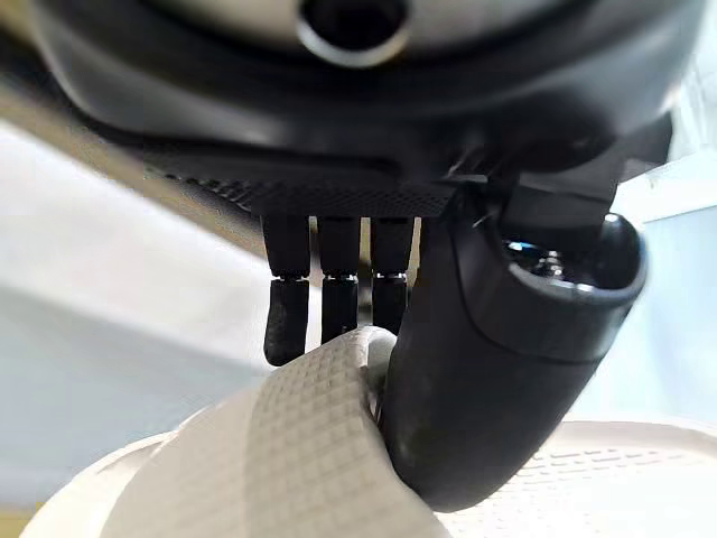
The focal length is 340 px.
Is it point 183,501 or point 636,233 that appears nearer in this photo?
point 636,233

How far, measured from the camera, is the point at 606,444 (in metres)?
0.143

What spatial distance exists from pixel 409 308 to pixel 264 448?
45mm

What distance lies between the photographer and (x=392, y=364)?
0.074 meters

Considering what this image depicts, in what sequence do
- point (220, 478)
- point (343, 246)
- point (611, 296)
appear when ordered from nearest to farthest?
point (611, 296)
point (220, 478)
point (343, 246)

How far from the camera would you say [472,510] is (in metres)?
0.143

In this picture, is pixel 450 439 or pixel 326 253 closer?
pixel 450 439

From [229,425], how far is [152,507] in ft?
0.086

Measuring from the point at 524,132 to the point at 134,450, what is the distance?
0.534ft

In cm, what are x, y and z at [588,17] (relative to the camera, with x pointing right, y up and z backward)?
(2.5, 3.1, -3.9)

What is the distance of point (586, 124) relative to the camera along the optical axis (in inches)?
1.87

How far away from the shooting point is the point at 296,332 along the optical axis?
144 mm

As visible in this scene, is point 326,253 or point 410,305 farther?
point 326,253

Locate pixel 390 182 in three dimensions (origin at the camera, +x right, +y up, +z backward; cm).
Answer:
(0.3, 1.8, -6.1)

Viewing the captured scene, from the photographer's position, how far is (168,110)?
52 mm

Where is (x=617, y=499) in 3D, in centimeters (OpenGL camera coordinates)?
(10.8, -9.7, -15.1)

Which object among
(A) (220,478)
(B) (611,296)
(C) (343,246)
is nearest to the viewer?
(B) (611,296)

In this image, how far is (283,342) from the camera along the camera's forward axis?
14.1 cm

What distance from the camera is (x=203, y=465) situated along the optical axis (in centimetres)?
8.1

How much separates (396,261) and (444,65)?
100 millimetres

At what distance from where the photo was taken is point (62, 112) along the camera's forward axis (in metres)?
0.292

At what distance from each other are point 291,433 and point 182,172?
58 mm
